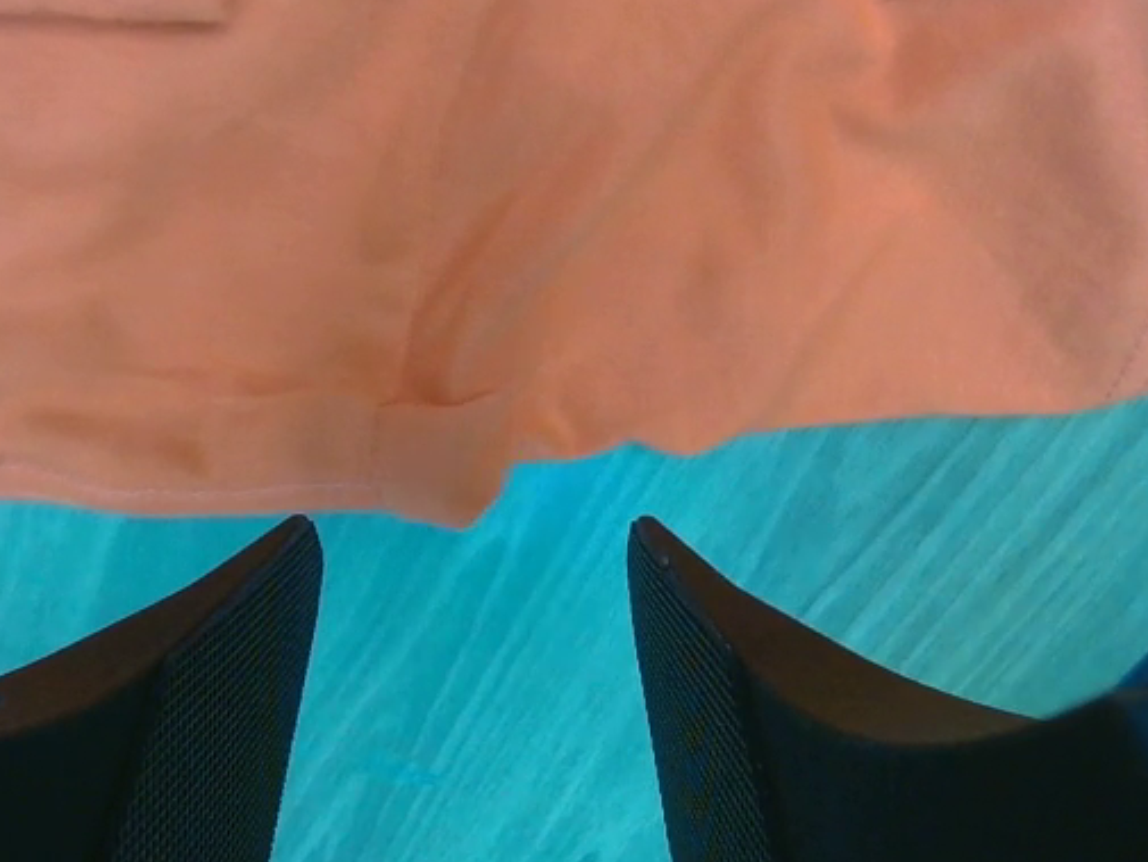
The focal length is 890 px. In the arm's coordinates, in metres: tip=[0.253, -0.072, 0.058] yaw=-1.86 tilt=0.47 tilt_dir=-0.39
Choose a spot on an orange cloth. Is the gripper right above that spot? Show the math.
Orange cloth: pixel (314, 187)
Spot straight below the gripper: (468, 407)
Gap right in the picture ~ -0.029 m
Gap up in the picture ~ 0.048 m
Picture right, in the arm's axes = (cos(yaw), sin(yaw)) = (cos(-1.86), sin(-1.86)) = (-0.285, -0.958)
Picture up, in the arm's axes = (-sin(yaw), cos(yaw)) = (0.958, -0.285)
Move = gap right * picture right + gap up * picture up = -0.029 * (-0.285, -0.958) + 0.048 * (0.958, -0.285) = (0.054, 0.014) m
Goal = tip + move = (0.253, -0.072) + (0.054, 0.014) = (0.307, -0.058) m
Distance to move = sqrt(0.054**2 + 0.014**2) = 0.056 m
Lined up (within 0.02 m)? 0.056 >= 0.02, so no
